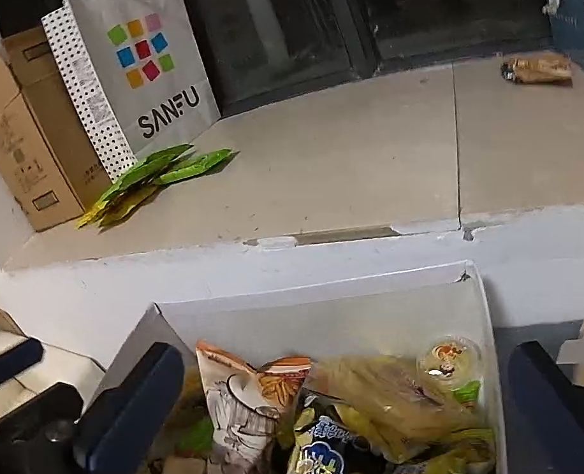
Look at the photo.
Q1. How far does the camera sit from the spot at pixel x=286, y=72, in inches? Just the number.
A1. 33.3

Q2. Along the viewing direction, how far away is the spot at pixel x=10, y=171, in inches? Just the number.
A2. 27.2

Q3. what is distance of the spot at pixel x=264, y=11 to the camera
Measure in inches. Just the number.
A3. 30.2

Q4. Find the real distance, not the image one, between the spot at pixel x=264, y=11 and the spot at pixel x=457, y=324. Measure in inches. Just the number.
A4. 30.5

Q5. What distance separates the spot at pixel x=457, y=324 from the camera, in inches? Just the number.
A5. 10.8

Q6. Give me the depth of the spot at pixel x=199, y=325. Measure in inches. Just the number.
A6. 13.9

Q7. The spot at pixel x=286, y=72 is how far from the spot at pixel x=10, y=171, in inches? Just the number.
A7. 26.3

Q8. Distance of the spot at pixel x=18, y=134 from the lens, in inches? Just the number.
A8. 24.5

